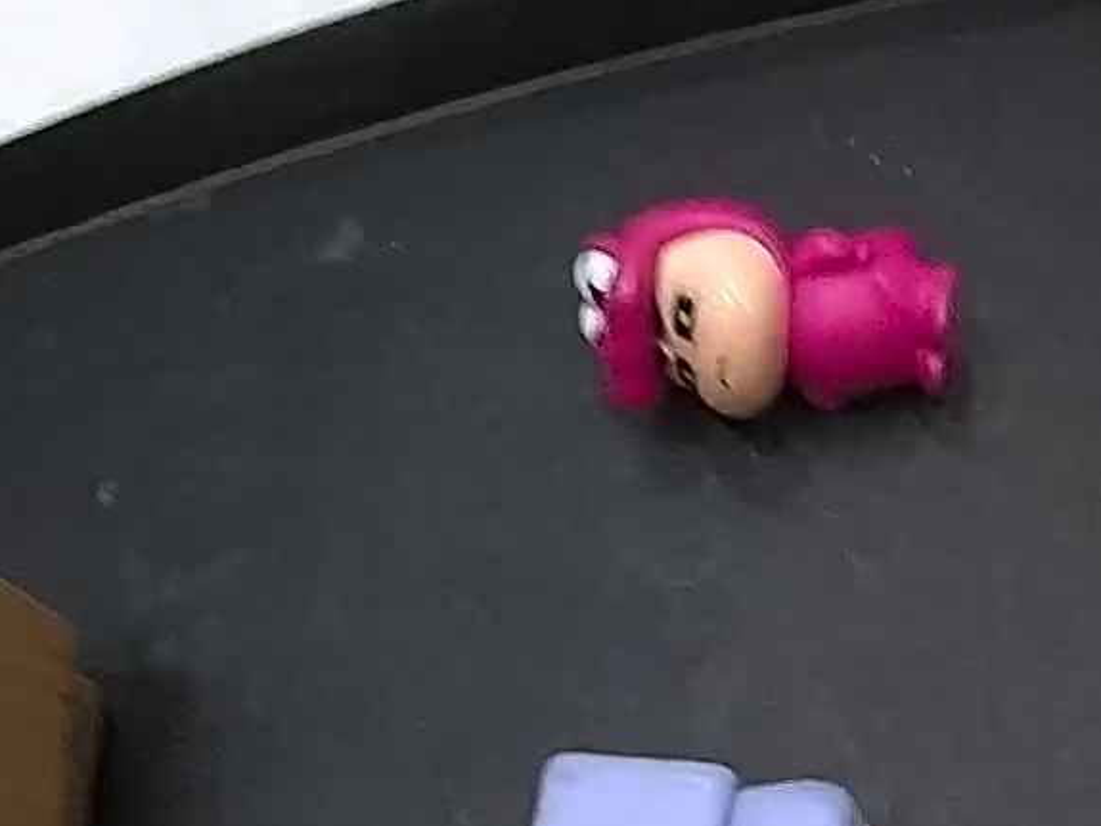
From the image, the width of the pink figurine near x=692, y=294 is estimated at 32 mm.
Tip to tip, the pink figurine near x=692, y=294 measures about 63 mm.
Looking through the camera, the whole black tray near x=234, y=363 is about 297 mm away.
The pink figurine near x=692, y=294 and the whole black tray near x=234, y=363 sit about 113 mm from each other.
